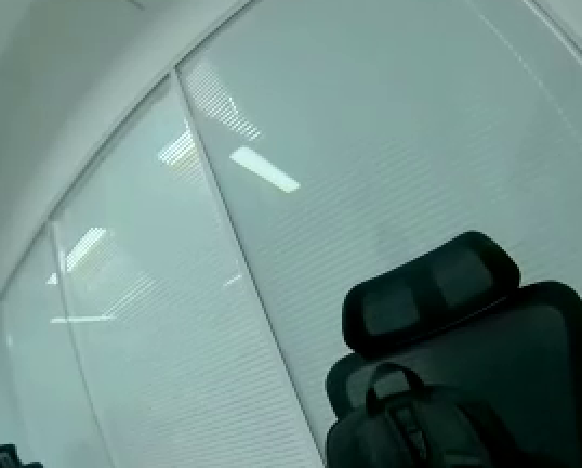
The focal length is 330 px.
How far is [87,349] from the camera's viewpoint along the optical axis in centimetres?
143.7

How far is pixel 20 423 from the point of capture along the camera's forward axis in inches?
70.26

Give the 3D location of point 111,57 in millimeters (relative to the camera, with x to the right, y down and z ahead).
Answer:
(-994, -1055, 1703)

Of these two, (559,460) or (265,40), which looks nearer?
(559,460)

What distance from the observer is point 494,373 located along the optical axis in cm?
52.1

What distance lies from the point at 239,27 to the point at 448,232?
1.152 m

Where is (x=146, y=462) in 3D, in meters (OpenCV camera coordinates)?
(-0.661, 0.997, 1.144)

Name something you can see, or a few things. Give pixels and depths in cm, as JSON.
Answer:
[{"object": "bag", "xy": [444, 449], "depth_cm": 39.5}, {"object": "office chair", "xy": [559, 388], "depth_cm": 45.0}]

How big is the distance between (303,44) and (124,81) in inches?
39.82

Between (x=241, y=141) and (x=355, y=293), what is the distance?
28.83 inches

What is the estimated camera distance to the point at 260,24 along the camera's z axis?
1.251 m

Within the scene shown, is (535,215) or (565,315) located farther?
(535,215)

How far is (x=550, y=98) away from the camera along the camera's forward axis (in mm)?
765

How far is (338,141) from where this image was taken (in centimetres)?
101.0

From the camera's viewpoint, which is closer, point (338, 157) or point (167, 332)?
point (338, 157)

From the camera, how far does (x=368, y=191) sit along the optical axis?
94.0cm

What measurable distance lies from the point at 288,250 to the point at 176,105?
0.862 m

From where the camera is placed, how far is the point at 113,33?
1.739m
